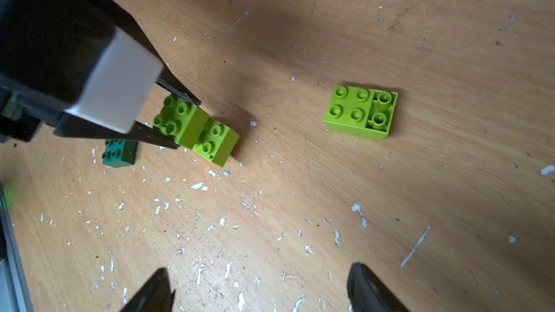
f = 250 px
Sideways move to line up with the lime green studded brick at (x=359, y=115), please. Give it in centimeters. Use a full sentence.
Centering the tool tip on the lime green studded brick at (x=359, y=115) calls for a sideways translation of 7.7 cm right.
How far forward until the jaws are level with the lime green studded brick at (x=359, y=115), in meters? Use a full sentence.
In the pointing direction, the distance still to close between the jaws and the lime green studded brick at (x=359, y=115) is 0.116 m.
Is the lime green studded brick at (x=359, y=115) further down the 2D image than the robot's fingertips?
No.
